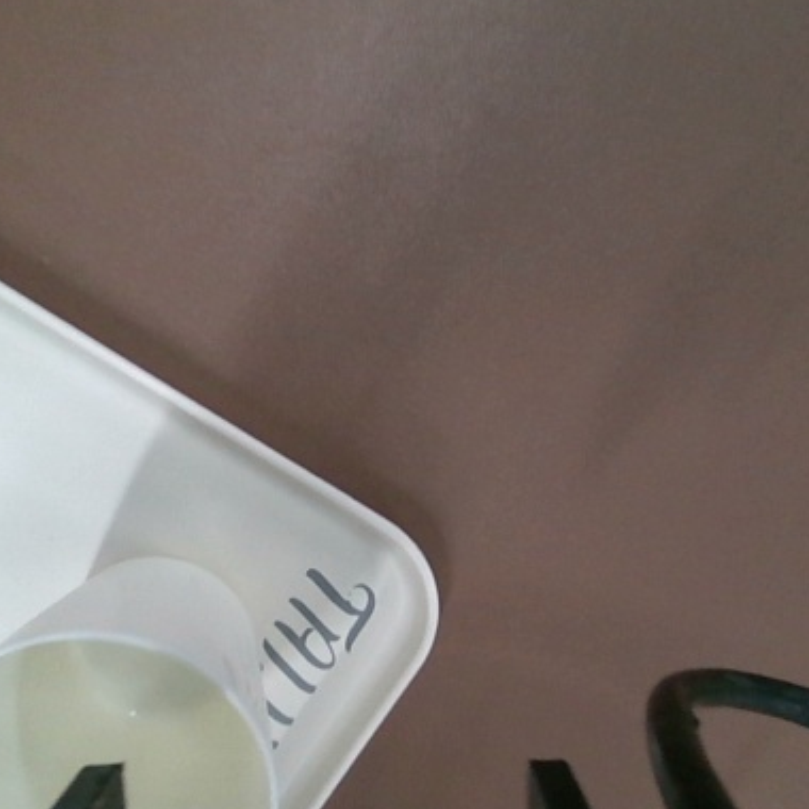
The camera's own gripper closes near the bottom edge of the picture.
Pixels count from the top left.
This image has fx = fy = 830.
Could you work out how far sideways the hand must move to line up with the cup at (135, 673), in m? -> Left by 0.062 metres.
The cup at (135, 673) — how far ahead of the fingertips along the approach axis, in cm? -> 8.5 centimetres.
